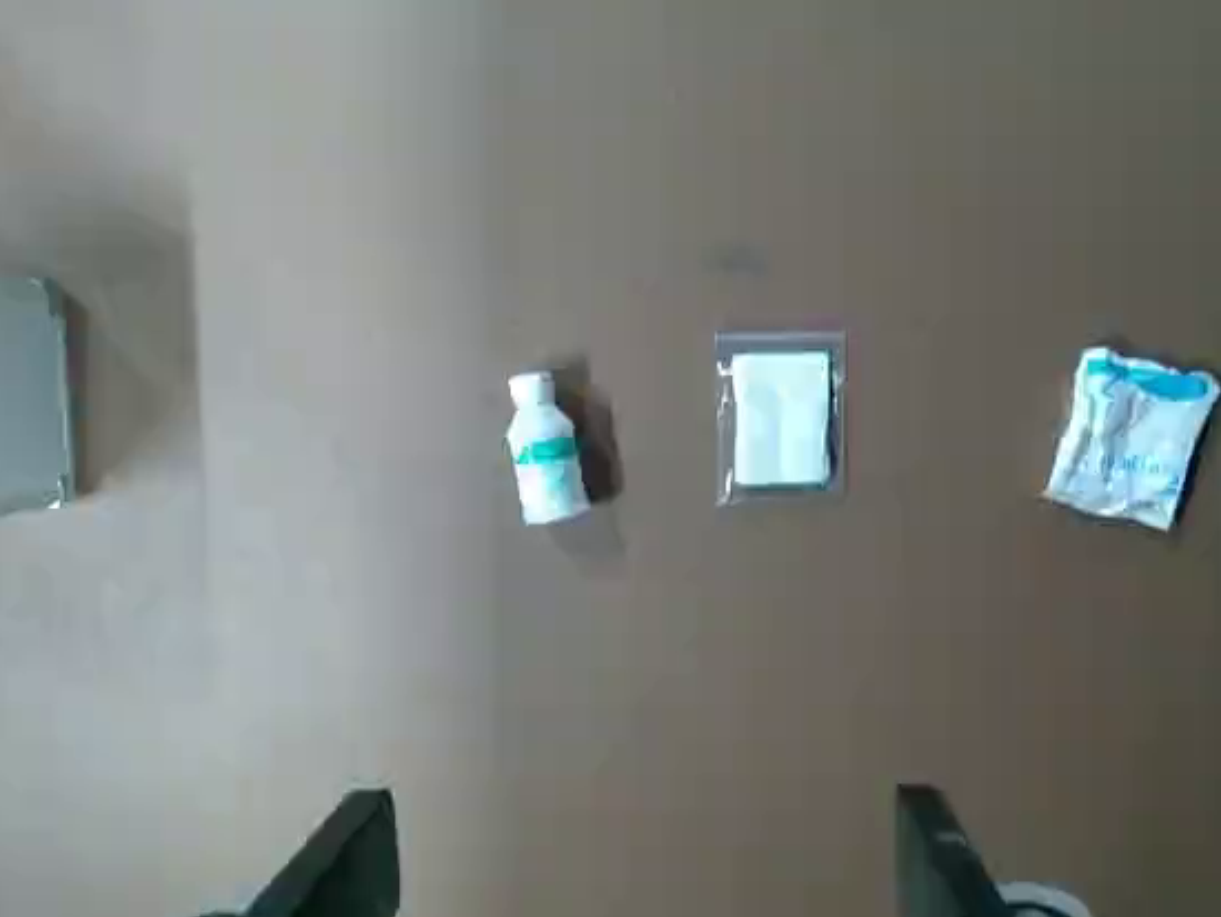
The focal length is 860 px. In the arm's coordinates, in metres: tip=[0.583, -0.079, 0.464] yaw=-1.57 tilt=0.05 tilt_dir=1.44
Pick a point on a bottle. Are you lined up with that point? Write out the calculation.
Bottle: at (542, 434)
Where the gripper would land: (721, 500)
Offset right in the picture: about -0.117 m
Offset up in the picture: about 0.050 m
Picture right, in the arm's axes = (cos(yaw), sin(yaw)) = (cos(-1.57), sin(-1.57)) = (0.001, -1.000)
Picture up, in the arm's axes = (-sin(yaw), cos(yaw)) = (1.000, 0.001)
Move = offset right * picture right + offset up * picture up = -0.117 * (0.001, -1.000) + 0.050 * (1.000, 0.001) = (0.050, 0.117) m
Goal = tip + move = (0.583, -0.079) + (0.050, 0.117) = (0.633, 0.038) m
Length of the move = sqrt(0.050^2 + 0.117^2) = 0.127 m
Lined up (within 0.02 m)? 0.127 >= 0.02, so no
